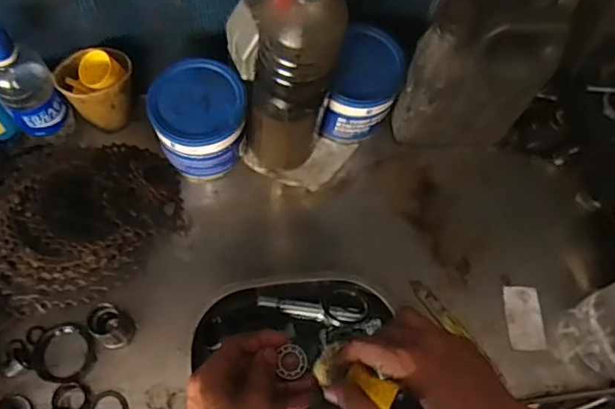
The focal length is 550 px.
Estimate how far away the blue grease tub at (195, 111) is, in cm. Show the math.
Opposite edges: (195, 58), (195, 179)
Real size ≈ 13.7 cm
Size in pixels = 179 − 58 = 121 px
Distance from the camera = focal length × real size / size in pixels = 550 × 13.7 / 121 = 62.3 cm
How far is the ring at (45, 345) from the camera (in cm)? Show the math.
Opposite edges: (32, 352), (96, 352)
Real size ≈ 6.6 cm
Size in pixels = 96 − 32 = 64 px
Distance from the camera = focal length × real size / size in pixels = 550 × 6.6 / 64 = 56.7 cm
